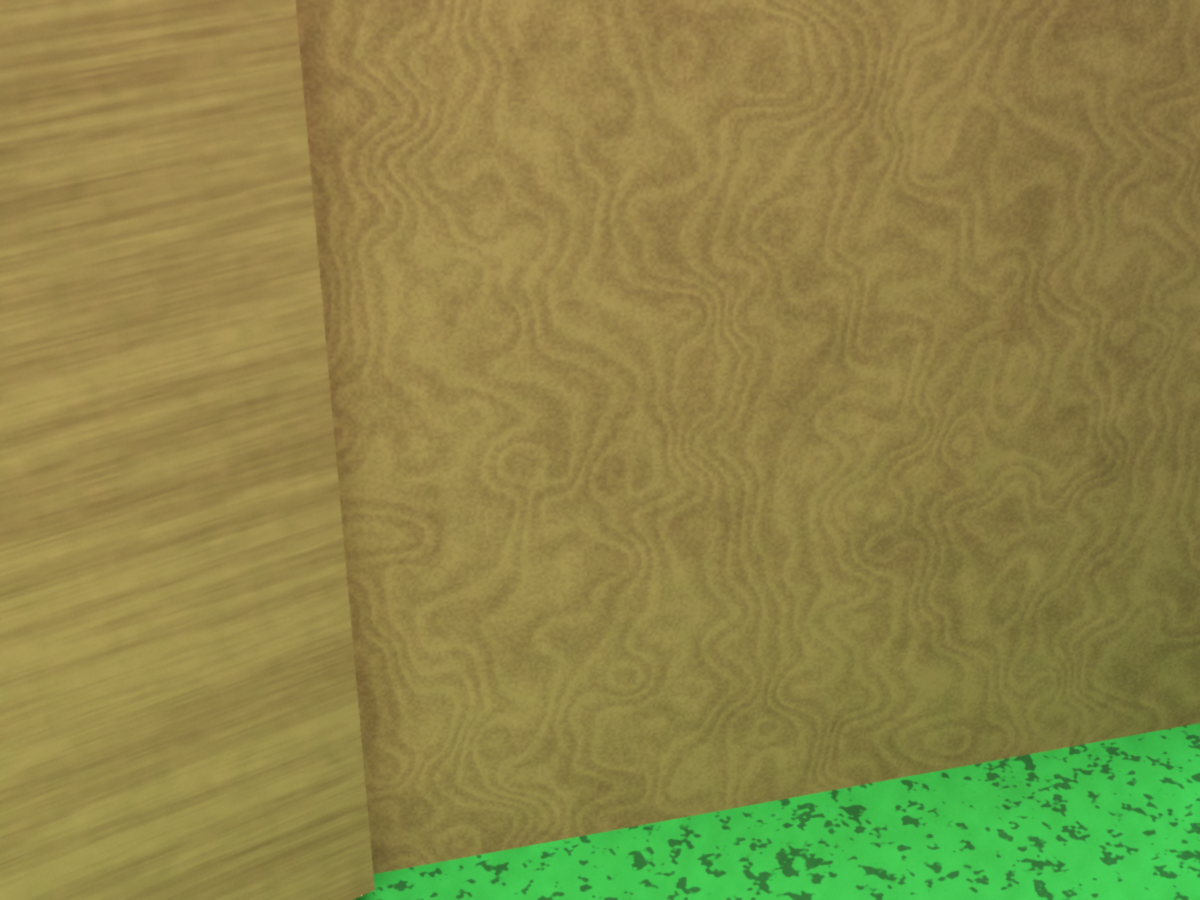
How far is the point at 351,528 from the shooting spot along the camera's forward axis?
442 millimetres

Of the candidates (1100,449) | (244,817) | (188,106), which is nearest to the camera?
(188,106)

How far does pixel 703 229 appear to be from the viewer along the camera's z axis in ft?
1.416

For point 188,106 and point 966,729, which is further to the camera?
point 966,729

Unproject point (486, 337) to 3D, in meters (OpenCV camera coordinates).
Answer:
(-0.026, -0.026, 0.429)

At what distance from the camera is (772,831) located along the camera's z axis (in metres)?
0.502

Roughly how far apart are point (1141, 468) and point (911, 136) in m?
0.121

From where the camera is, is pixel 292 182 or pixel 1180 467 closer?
pixel 292 182

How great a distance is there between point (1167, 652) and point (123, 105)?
324 mm

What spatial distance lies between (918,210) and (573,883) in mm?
191

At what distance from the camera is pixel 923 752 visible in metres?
0.520

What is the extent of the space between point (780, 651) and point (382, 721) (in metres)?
0.105

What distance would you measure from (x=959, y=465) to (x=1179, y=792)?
0.383 feet

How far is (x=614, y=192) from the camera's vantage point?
0.422 meters

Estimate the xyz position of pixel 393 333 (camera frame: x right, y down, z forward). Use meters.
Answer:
(-0.046, -0.026, 0.423)

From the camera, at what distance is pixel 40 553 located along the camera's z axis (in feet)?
1.275

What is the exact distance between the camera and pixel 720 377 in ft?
1.476

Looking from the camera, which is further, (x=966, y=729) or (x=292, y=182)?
(x=966, y=729)

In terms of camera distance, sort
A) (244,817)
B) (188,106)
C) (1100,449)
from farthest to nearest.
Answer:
(1100,449)
(244,817)
(188,106)

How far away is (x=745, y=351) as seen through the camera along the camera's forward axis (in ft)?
1.472

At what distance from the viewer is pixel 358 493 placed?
1.439 feet

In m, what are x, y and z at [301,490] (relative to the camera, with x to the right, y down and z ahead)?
(-0.067, 0.009, 0.420)

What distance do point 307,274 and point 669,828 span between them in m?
0.191
